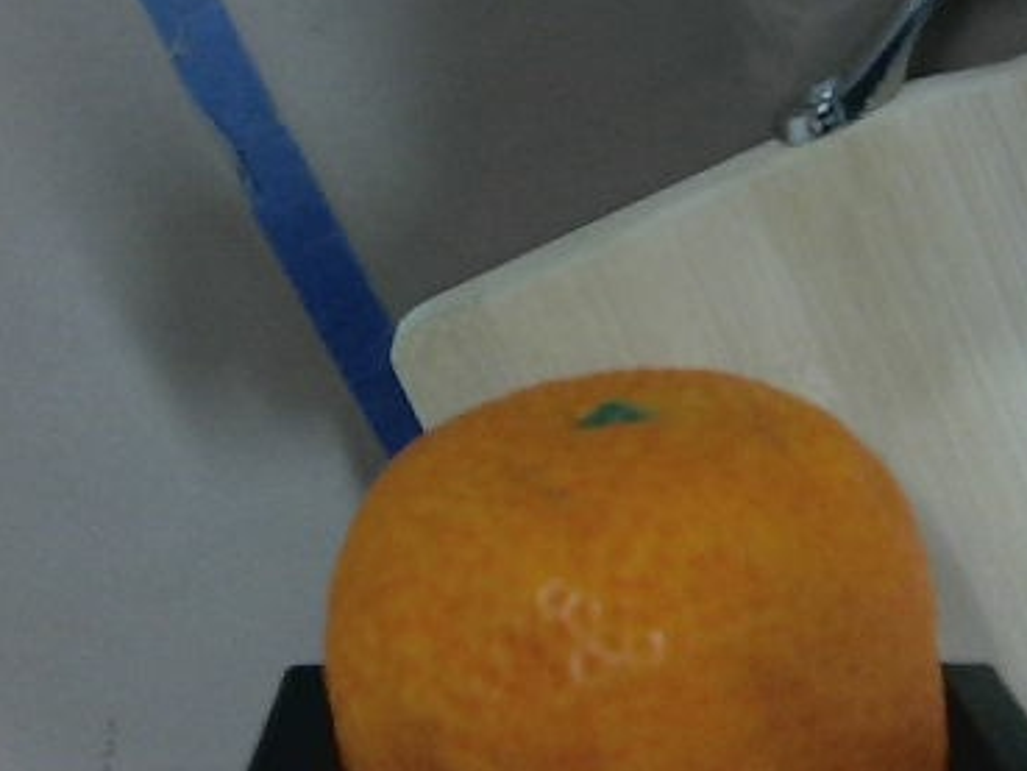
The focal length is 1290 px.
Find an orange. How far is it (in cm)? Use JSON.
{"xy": [633, 661], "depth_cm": 11.9}
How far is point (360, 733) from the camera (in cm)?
13.0
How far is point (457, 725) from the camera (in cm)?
12.2
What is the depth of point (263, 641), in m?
0.203
